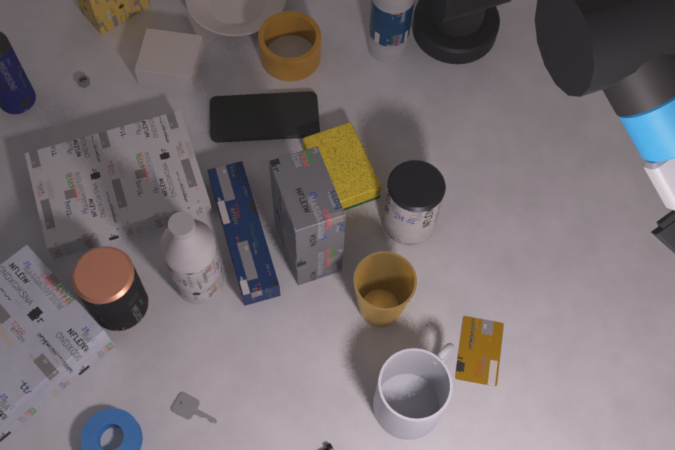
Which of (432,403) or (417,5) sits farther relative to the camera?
(417,5)

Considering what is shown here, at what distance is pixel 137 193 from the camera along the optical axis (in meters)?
1.193

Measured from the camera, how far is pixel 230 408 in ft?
3.634

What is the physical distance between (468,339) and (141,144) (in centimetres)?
51.4

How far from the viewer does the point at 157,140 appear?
122.8 cm

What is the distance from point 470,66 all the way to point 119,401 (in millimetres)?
692

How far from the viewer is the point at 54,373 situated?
41.74 inches

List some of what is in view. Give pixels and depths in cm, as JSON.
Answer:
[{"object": "box", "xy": [244, 233], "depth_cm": 116.8}]

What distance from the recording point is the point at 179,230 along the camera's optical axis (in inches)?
39.84

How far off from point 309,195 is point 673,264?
1.702 ft

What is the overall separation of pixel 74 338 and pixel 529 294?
22.92 inches

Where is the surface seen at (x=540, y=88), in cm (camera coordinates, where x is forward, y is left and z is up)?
(132.0, -30.0, 20.2)

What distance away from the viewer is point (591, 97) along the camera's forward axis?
1315 millimetres

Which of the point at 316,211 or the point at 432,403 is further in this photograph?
the point at 432,403

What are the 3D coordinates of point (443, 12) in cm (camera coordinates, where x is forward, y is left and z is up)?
(123.0, -14.6, 29.3)

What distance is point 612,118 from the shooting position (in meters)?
1.300

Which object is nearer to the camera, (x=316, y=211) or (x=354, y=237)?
(x=316, y=211)

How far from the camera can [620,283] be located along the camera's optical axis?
3.905ft
